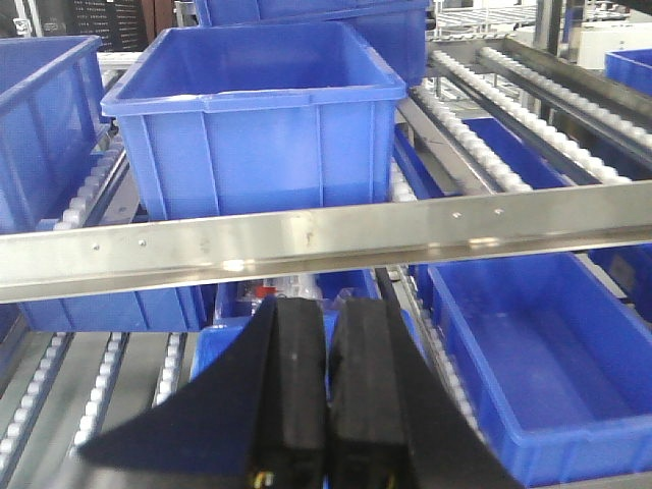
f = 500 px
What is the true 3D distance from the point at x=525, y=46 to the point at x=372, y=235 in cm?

115.5 cm

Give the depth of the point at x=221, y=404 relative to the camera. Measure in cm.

7.6 cm

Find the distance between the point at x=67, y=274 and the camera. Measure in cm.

63.5 cm

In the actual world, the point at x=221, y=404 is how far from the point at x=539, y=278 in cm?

140.6 cm

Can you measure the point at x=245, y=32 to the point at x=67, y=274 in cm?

57.2 cm

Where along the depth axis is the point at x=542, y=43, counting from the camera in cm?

148.2 cm

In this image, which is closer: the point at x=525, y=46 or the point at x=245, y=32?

the point at x=245, y=32

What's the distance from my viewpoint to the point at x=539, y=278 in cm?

133.8 cm

